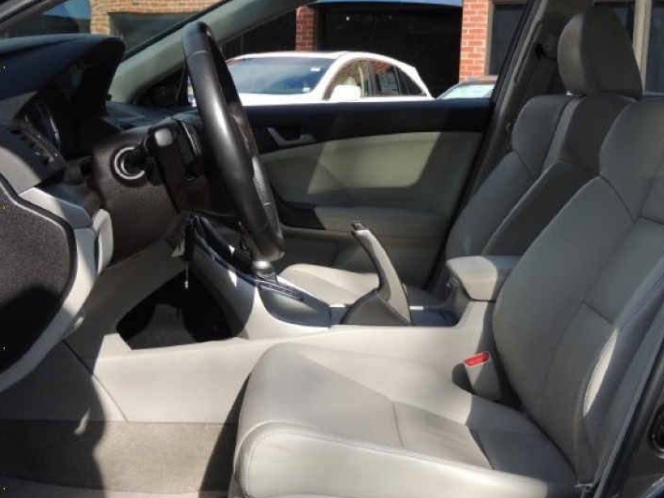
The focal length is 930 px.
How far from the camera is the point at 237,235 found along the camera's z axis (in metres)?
2.62

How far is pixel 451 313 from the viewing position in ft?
8.12

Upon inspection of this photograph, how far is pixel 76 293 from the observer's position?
153cm

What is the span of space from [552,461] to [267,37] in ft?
7.01

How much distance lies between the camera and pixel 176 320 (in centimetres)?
218

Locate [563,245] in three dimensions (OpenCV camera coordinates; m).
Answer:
(0.51, -0.01, 2.09)

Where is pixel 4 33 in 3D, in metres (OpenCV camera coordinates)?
(-0.48, -0.32, 1.33)

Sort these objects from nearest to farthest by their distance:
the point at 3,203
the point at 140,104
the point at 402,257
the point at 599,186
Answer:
the point at 3,203 → the point at 599,186 → the point at 140,104 → the point at 402,257

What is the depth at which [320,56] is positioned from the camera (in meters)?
4.19

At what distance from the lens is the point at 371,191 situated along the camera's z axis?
3.76 meters

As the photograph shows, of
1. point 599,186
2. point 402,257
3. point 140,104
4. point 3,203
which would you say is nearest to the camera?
point 3,203

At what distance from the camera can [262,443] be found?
1540 millimetres

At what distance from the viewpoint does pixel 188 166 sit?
1803 mm

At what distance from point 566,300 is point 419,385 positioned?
1.19 ft

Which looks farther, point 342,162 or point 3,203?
point 342,162

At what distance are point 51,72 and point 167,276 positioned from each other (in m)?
0.60

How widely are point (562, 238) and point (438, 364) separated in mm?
413

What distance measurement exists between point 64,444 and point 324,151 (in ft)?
6.54

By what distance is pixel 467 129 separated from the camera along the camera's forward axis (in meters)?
3.72

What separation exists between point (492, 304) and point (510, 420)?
0.39m

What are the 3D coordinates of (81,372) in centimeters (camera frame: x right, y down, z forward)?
(-55, 27, 202)

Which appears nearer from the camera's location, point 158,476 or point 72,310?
point 72,310

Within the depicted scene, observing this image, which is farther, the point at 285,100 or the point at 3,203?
the point at 285,100
